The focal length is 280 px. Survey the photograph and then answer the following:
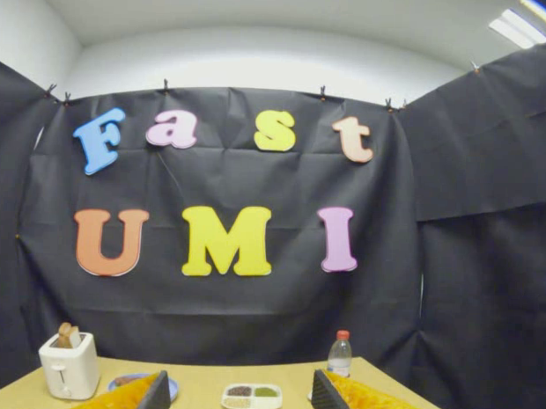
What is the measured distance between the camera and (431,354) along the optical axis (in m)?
0.89

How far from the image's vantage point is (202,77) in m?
1.42

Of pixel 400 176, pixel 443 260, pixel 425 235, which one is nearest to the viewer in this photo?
pixel 443 260

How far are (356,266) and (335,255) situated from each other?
0.348 ft

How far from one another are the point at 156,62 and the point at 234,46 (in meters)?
0.50

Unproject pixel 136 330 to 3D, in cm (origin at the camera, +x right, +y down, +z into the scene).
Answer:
(-53.7, 55.3, 92.0)

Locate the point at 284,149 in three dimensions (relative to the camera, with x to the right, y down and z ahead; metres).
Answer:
(0.054, -0.301, 1.311)

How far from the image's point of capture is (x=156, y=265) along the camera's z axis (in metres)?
1.03

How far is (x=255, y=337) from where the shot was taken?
1001 mm

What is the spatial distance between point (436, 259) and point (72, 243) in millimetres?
1547

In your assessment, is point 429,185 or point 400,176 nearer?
point 429,185

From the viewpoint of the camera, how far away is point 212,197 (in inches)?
46.13

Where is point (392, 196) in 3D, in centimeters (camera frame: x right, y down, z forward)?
(55.1, -6.1, 123.8)

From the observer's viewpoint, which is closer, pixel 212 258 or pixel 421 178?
pixel 212 258

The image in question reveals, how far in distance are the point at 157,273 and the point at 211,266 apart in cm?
22.3

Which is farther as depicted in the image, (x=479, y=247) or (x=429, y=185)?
(x=429, y=185)

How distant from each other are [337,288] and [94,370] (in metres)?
0.97

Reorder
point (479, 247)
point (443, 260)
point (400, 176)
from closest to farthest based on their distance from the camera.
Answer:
1. point (479, 247)
2. point (443, 260)
3. point (400, 176)

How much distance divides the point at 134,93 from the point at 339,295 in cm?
153.7

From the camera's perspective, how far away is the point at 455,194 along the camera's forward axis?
1.00 m

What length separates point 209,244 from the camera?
1107mm

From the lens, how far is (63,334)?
486 mm

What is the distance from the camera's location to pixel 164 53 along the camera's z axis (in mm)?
1478
